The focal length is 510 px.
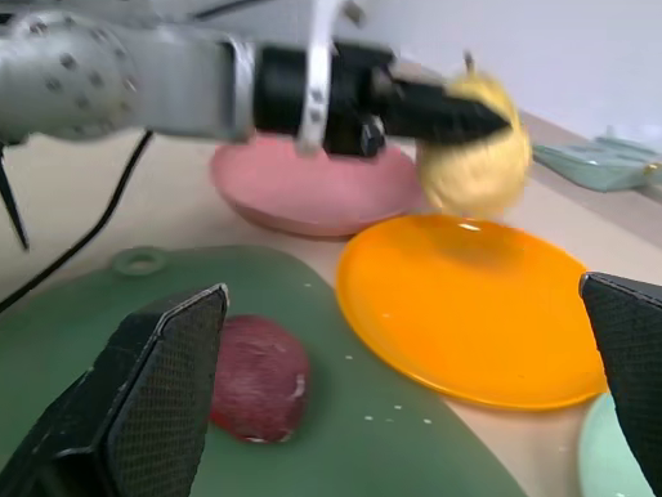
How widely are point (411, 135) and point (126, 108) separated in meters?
0.150

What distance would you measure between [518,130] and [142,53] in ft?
0.692

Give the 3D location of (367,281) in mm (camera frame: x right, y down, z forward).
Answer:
(26, 23, 356)

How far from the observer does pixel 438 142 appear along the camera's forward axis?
0.297 metres

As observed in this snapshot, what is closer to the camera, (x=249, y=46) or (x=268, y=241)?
(x=249, y=46)

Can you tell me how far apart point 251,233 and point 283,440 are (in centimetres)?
19.1

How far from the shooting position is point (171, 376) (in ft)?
0.240

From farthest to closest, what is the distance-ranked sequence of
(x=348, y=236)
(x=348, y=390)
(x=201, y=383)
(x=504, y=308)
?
(x=348, y=236)
(x=504, y=308)
(x=348, y=390)
(x=201, y=383)

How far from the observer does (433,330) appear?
32.1 cm

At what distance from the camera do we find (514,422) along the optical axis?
26.8 cm

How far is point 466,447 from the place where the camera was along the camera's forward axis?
0.253m

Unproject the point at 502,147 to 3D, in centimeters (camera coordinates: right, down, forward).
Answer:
(10.1, -6.0, 29.7)

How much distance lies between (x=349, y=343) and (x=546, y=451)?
4.84 inches

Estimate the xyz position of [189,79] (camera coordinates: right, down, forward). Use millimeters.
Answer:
(-70, -84, 259)

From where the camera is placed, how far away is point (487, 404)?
0.263 m

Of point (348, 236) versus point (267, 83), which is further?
point (348, 236)

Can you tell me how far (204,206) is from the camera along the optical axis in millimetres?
426

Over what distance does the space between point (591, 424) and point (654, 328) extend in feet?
0.727

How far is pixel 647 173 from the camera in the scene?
530 mm

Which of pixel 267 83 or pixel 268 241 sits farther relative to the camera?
pixel 268 241

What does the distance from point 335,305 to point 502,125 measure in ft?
0.498

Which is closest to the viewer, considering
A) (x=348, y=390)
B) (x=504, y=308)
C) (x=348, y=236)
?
(x=348, y=390)

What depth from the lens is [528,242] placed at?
0.393 meters
